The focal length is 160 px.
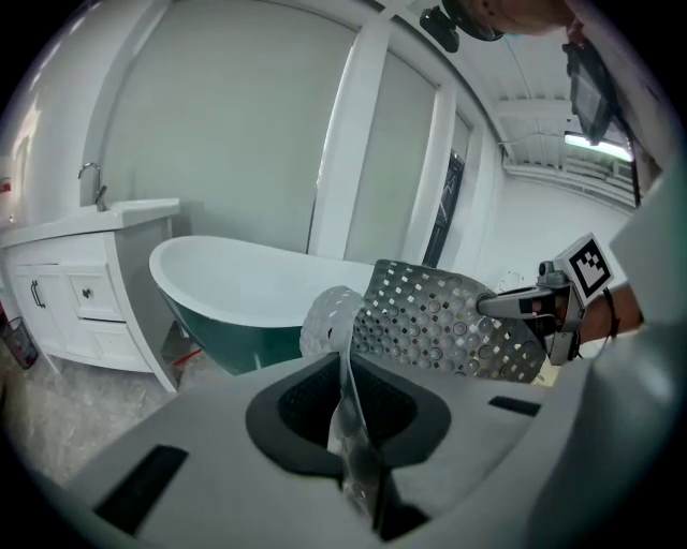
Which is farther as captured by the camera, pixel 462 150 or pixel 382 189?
pixel 462 150

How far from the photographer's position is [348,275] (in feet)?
3.829

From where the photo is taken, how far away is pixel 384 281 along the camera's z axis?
0.235 m

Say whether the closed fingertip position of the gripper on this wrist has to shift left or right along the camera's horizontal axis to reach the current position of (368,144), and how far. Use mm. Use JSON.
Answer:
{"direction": "right", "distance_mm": 208}

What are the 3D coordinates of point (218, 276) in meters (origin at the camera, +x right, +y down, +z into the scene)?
(-0.543, 0.007, 0.624)

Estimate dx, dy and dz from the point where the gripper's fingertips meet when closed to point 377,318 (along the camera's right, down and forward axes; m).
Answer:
(0.045, 0.011, 0.117)

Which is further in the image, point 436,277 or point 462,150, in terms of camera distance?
point 462,150

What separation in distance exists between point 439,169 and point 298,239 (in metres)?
1.452

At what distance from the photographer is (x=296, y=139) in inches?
34.01

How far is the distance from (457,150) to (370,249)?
72.42 inches

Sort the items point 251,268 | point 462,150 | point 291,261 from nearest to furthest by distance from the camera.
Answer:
point 251,268, point 291,261, point 462,150

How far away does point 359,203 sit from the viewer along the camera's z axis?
122.3 cm

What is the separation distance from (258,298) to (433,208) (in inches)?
63.82

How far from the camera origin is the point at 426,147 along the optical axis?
127.6 cm

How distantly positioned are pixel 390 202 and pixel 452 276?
4.452 ft

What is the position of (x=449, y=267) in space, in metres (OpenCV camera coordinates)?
(1.492, -0.098, 1.999)

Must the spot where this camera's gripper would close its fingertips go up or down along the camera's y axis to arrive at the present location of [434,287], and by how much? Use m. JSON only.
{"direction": "up", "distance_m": 0.035}

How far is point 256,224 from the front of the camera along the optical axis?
978 millimetres

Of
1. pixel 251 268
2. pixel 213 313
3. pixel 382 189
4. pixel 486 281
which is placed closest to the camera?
pixel 213 313

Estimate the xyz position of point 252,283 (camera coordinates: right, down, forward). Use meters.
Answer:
(-0.468, 0.048, 0.805)

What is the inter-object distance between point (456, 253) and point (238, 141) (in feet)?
8.298

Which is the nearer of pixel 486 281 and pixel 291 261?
pixel 291 261

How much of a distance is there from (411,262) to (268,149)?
1.551 m

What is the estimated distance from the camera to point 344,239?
3.711 feet

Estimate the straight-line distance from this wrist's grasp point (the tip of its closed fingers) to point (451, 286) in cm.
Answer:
16.8

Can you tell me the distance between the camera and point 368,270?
1222 mm

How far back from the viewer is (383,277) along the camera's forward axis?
23.7cm
